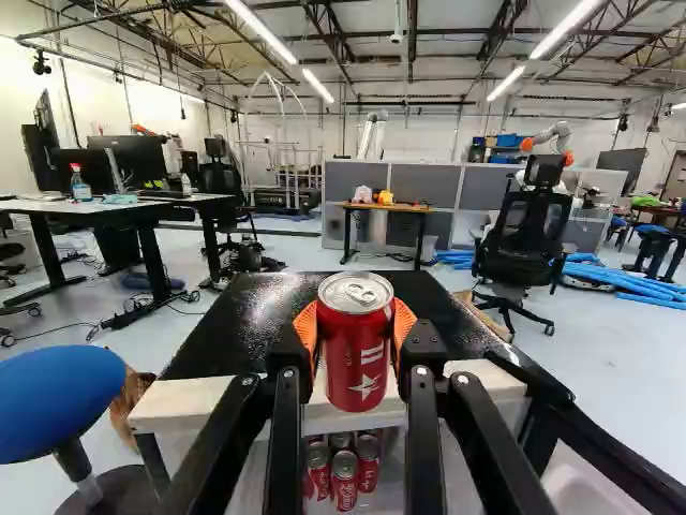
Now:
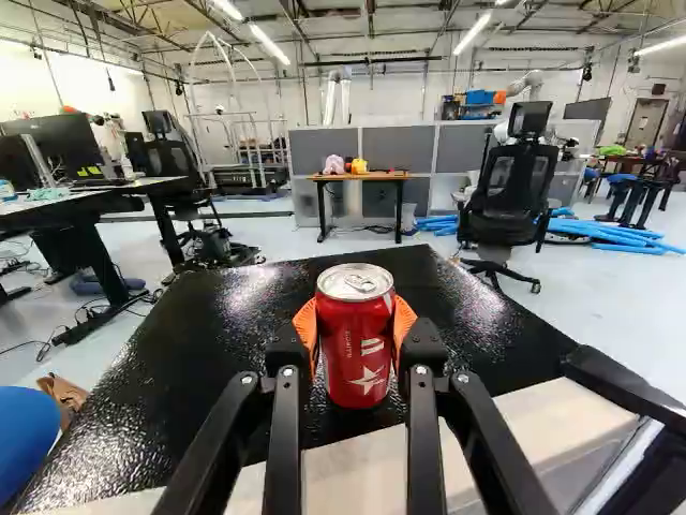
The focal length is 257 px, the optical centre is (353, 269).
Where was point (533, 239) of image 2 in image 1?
[547, 281]
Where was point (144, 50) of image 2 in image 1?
[208, 82]
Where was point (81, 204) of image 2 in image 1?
[146, 211]
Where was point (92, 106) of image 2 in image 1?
[158, 126]
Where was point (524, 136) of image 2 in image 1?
[539, 184]
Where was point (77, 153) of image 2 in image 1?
[146, 168]
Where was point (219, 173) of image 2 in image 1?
[258, 193]
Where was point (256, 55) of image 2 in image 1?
[304, 92]
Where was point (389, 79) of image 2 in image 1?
[424, 120]
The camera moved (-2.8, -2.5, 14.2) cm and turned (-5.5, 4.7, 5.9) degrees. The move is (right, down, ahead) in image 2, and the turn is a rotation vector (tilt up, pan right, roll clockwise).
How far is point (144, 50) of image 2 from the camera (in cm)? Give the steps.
In image 1: (208, 82)
Lens distortion: too large to triangulate
Depth ≈ 599.4 cm
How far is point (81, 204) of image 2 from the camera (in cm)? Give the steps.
In image 1: (146, 211)
Lens distortion: too large to triangulate
Depth ≈ 130.6 cm
